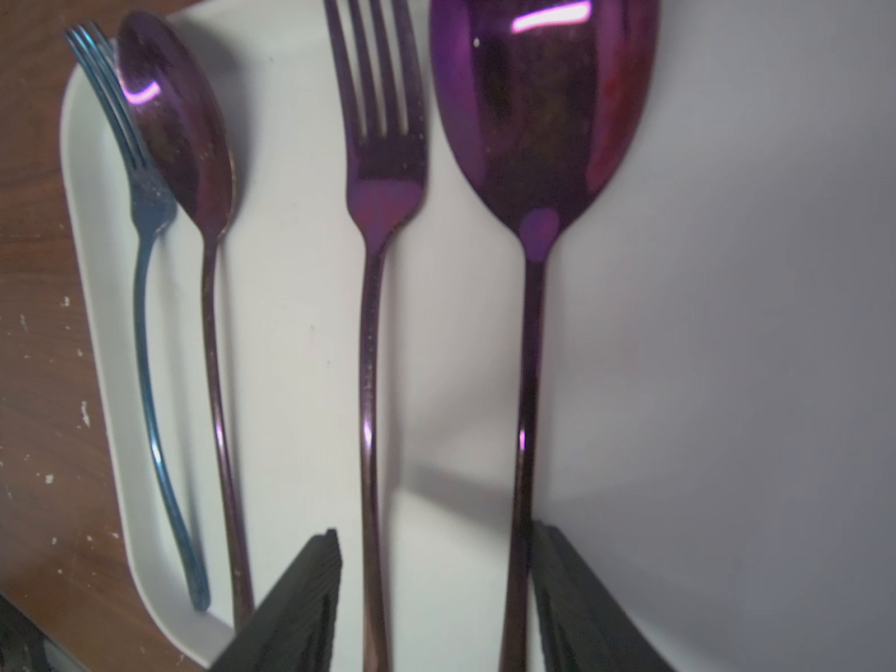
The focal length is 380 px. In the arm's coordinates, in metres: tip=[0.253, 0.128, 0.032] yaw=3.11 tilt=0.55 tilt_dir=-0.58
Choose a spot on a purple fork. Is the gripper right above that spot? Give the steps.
Purple fork: pixel (381, 173)
Going straight down, the gripper lands at: (439, 518)
Offset right in the picture ≈ -0.014 m
Offset up in the picture ≈ 0.087 m
Picture right, in the arm's axes = (cos(yaw), sin(yaw)) = (cos(3.11), sin(3.11)) = (-1.000, 0.032)
Picture up, in the arm's axes = (-sin(yaw), cos(yaw)) = (-0.032, -1.000)
Move = offset right * picture right + offset up * picture up = -0.014 * (-1.000, 0.032) + 0.087 * (-0.032, -1.000) = (0.011, -0.087) m
New position = tip + move = (0.253, 0.128) + (0.011, -0.087) = (0.264, 0.041) m
Length of the move = sqrt(0.011^2 + (-0.087)^2) = 0.088 m
Lined up (within 0.02 m)? 0.088 >= 0.02, so no
